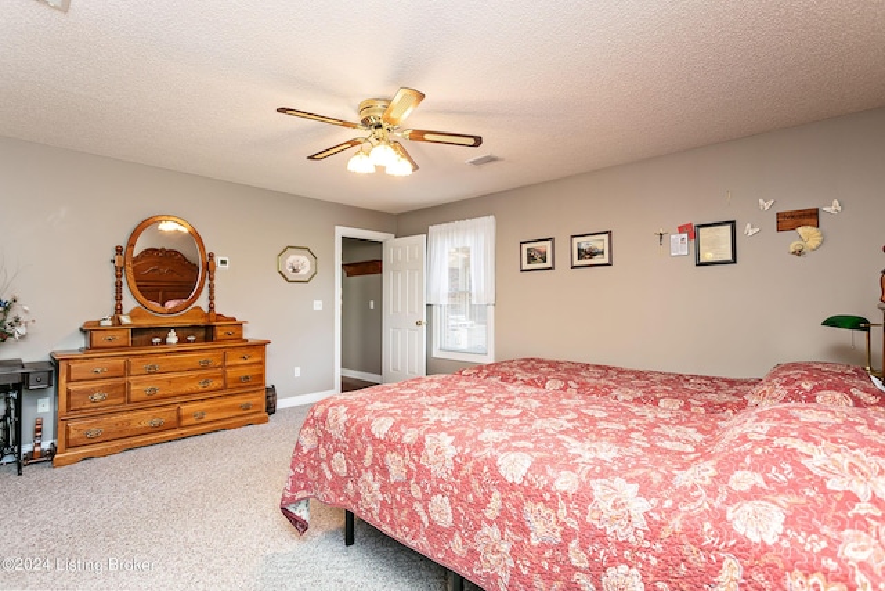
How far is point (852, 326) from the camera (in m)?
2.283
